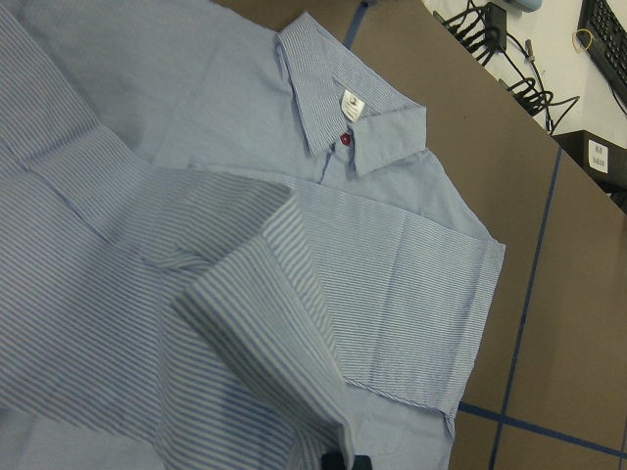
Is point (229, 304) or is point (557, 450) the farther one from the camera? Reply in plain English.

Point (557, 450).

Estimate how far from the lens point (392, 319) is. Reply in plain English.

About 0.461 meters.

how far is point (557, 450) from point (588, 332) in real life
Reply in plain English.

My estimate is 0.190 meters.

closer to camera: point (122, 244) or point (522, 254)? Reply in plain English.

Point (122, 244) is closer.

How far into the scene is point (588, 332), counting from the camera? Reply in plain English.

Around 0.724 meters.

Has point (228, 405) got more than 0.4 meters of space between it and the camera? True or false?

false

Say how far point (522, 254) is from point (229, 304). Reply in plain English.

Straight line: 0.552 meters.

